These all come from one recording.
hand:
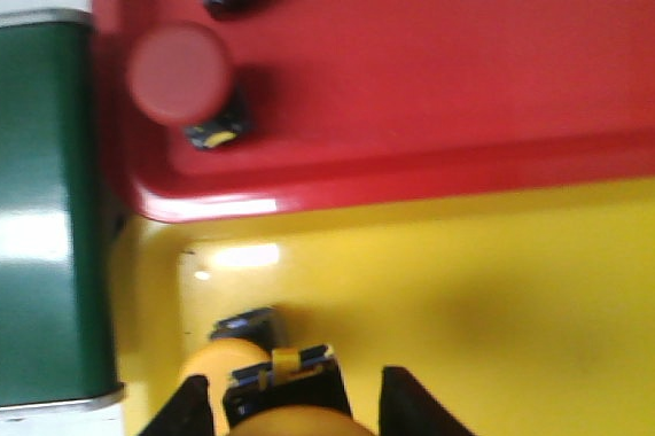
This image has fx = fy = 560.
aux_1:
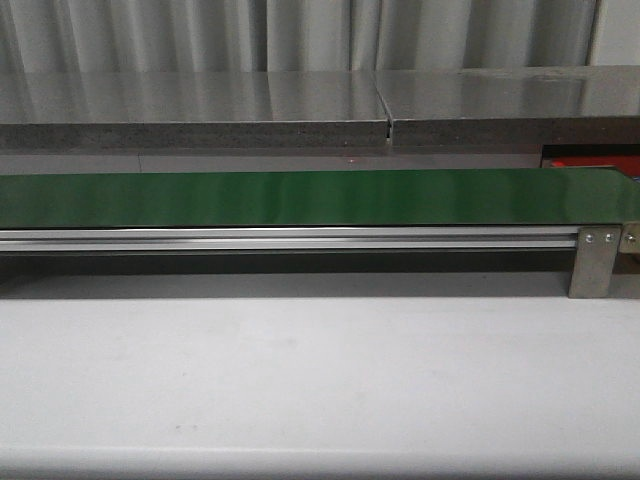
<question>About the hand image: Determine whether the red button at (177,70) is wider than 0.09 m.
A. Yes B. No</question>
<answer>B</answer>
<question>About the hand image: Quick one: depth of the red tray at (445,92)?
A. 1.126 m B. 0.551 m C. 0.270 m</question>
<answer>C</answer>
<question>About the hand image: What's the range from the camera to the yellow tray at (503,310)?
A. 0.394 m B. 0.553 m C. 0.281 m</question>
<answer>C</answer>
